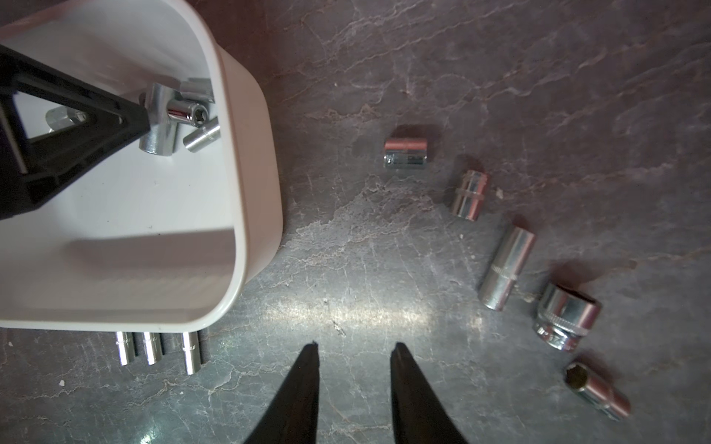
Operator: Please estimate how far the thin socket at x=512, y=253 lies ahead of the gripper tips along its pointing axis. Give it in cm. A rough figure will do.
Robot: Roughly 6 cm.
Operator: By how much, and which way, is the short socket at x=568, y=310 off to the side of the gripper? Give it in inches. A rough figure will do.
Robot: From here, 5 in to the right.
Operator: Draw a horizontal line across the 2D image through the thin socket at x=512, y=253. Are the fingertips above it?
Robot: No.
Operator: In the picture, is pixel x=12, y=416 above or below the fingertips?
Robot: Pixel x=12, y=416 appears below the fingertips in the picture.
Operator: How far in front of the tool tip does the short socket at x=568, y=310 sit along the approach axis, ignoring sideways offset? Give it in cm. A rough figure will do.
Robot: About 4 cm.
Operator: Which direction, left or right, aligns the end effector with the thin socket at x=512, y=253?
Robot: The answer is right.
